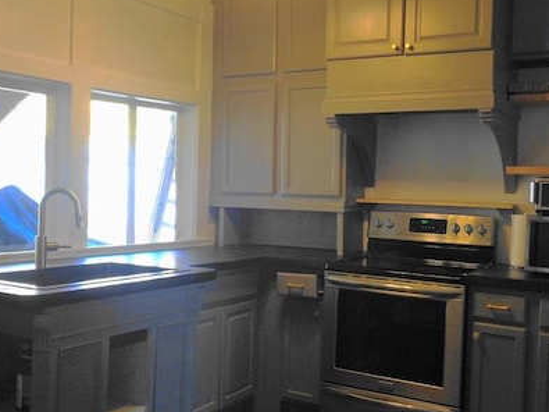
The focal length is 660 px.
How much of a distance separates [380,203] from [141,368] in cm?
170

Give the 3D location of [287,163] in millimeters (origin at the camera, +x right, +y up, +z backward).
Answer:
(71, 241, -3718)

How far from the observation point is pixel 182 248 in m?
3.76

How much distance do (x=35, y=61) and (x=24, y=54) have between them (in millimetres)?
59

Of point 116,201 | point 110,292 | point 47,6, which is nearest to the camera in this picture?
point 110,292

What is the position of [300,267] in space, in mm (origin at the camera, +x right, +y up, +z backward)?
(134, -313, -3324)

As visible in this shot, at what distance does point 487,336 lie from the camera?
2.86 metres

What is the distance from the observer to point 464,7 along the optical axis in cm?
302

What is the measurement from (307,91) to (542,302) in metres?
1.67

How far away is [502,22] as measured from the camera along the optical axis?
305 cm

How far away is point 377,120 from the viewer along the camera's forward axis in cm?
371

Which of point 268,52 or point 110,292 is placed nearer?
point 110,292

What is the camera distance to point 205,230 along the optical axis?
397 centimetres

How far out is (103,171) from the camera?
346cm

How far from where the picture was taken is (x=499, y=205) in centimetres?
330

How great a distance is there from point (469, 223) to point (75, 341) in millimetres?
2066

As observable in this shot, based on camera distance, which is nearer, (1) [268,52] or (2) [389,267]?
(2) [389,267]

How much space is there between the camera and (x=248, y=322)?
133 inches

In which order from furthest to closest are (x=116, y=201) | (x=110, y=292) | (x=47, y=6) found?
(x=116, y=201)
(x=47, y=6)
(x=110, y=292)

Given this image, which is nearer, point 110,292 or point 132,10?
point 110,292

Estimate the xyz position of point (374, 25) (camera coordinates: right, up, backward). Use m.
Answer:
(0.50, 0.89, -3.25)

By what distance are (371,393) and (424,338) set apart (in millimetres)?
372

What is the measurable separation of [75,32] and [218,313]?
1.51 meters
